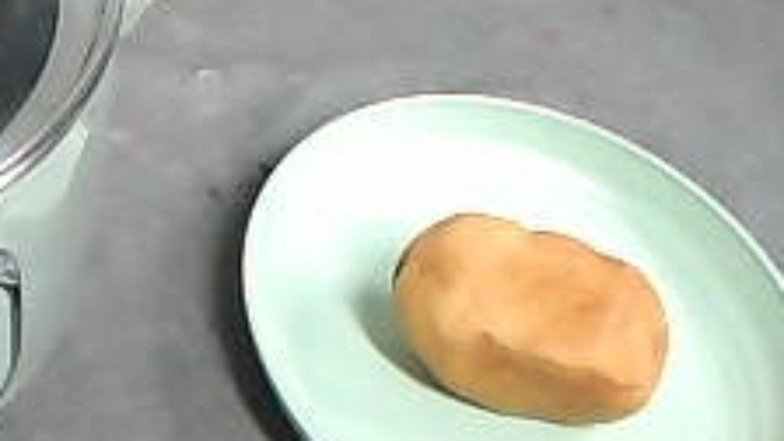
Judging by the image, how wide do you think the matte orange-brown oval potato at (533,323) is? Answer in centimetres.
5.9 centimetres
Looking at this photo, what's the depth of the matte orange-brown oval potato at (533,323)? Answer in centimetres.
50.4 centimetres
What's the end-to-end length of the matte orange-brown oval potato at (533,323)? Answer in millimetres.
87 millimetres
